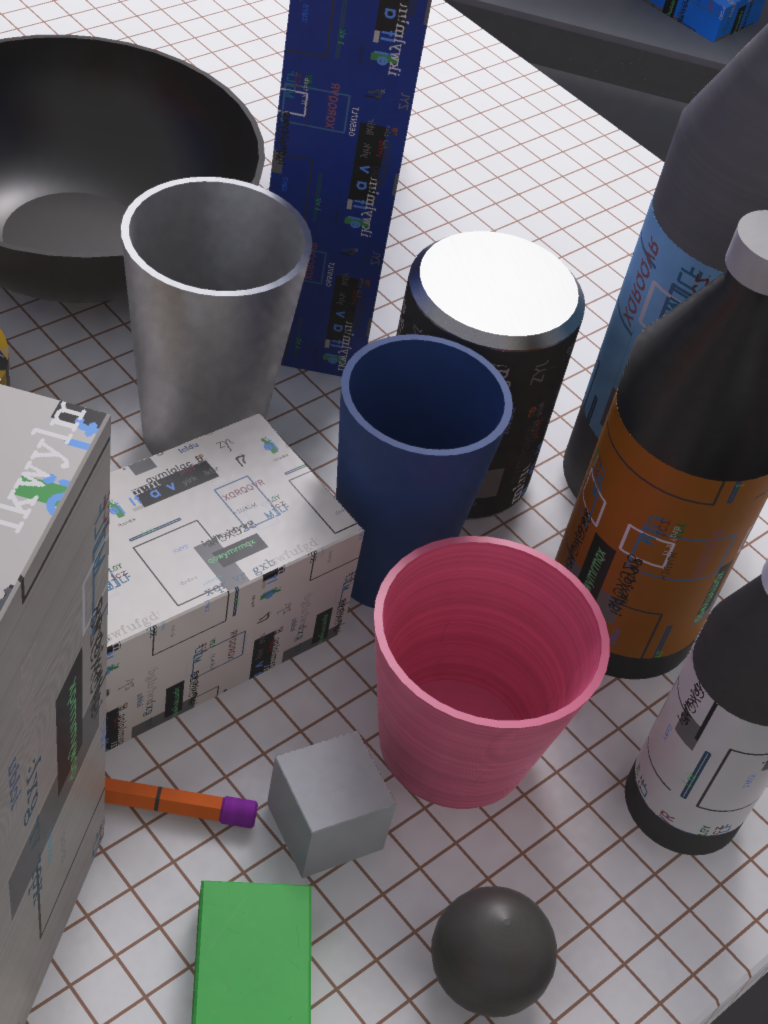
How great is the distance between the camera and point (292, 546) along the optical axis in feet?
1.800

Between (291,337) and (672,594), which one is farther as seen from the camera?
(291,337)

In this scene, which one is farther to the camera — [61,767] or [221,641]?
[221,641]

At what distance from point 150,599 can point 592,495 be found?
0.174 metres

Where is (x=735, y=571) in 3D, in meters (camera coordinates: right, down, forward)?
(0.159, 0.027, 0.665)

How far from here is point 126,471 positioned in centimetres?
56.1

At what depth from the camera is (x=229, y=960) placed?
48.6 centimetres

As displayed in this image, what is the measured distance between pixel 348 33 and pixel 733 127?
15.6cm

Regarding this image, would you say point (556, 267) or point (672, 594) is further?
point (556, 267)

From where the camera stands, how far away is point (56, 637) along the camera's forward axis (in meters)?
0.381

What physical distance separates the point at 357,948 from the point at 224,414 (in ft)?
0.753

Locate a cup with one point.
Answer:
[203,332]

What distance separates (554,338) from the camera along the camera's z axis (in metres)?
0.587

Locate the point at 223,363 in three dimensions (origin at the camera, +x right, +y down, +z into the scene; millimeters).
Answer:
(-65, -60, 596)

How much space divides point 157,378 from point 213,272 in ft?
0.199

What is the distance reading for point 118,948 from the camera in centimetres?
50.4

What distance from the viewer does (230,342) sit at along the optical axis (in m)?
0.587

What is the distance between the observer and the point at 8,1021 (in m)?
0.454
